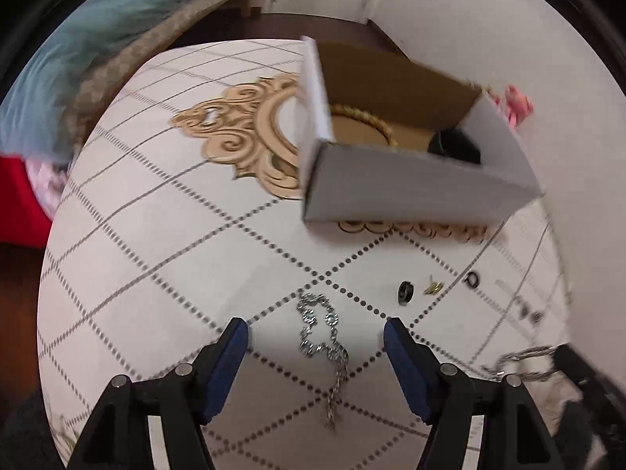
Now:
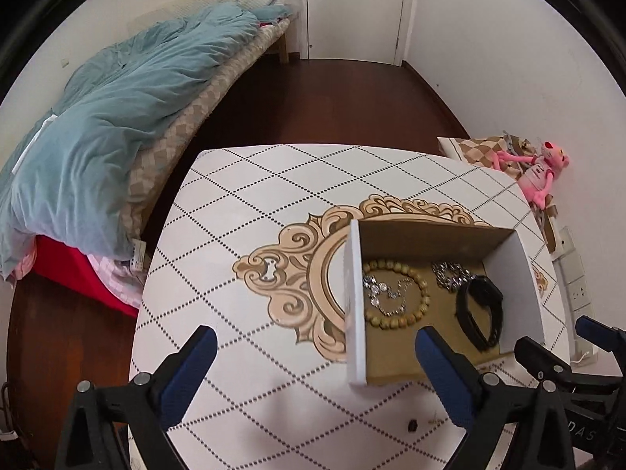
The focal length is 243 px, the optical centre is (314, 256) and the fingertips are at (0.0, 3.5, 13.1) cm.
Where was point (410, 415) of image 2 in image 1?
[398, 277]
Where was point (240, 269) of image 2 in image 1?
[178, 120]
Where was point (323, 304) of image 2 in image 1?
[271, 141]
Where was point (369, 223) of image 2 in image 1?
[330, 46]
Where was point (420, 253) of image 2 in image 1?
[383, 101]
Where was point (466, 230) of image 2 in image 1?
[434, 77]
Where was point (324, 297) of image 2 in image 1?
[272, 135]
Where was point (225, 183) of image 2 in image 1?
[175, 67]
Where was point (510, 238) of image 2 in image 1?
[482, 99]
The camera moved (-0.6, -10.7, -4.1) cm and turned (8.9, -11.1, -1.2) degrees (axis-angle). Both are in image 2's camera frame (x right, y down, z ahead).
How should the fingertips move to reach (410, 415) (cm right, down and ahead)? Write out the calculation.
Match in image 1: (398, 277)
Lens distortion: too large to triangulate
Depth ~ 17.4 cm
Right of the camera ~ 8.8 cm
Down from the camera ~ 14.5 cm
From the fingertips = (right, down, depth) - fingertips = (8.8, 14.5, 17.4) - (0.0, 3.5, 13.1) = (8.8, 11.0, 4.3) cm
Between the fingers? no
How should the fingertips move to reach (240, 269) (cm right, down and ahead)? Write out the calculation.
Match in image 1: (178, 120)
Lens distortion: too large to triangulate
Depth ~ 24.2 cm
Right of the camera ~ -7.7 cm
Down from the camera ~ 1.3 cm
From the fingertips = (right, down, depth) - fingertips = (-7.7, 1.3, 24.2) - (0.0, 3.5, 13.1) = (-7.7, -2.2, 11.1) cm
Between the fingers? no
